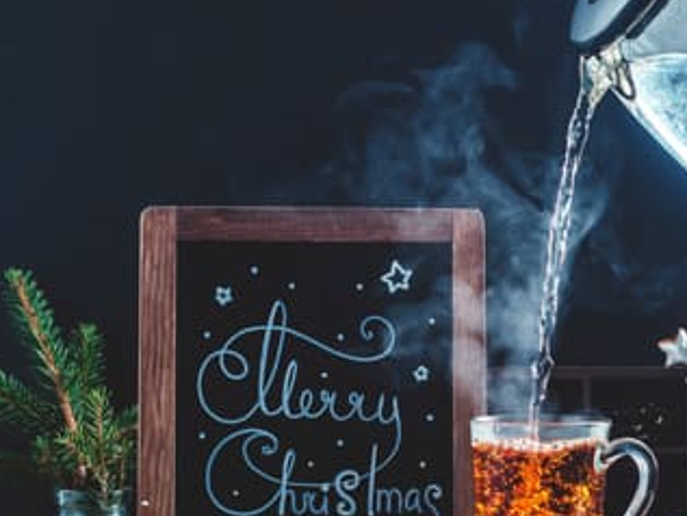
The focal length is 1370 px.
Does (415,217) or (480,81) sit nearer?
(415,217)

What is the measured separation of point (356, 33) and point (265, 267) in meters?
0.44

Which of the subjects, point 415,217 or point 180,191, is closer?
point 415,217

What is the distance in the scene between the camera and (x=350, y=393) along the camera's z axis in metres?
1.28

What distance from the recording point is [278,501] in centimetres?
124

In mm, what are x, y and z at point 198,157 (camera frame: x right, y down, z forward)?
(-170, -119, 1625)

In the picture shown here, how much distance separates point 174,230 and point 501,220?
0.48 meters

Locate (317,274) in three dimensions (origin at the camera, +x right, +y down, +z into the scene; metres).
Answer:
(-0.02, 0.02, 1.29)

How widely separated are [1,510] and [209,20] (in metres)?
0.62

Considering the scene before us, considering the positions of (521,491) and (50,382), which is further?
(50,382)

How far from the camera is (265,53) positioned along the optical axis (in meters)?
1.63

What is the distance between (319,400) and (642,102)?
0.40 m

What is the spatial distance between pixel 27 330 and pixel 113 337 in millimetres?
97

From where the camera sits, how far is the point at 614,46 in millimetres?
1097

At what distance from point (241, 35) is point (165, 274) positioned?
1.55 feet

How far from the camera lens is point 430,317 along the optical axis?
1.28 m

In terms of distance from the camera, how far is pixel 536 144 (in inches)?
62.7

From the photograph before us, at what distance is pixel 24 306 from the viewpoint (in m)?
1.40

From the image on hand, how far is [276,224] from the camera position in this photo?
4.19 ft

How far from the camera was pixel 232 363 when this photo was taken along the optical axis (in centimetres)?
126

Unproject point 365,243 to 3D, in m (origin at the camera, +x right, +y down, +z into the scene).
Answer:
(0.02, -0.01, 1.29)
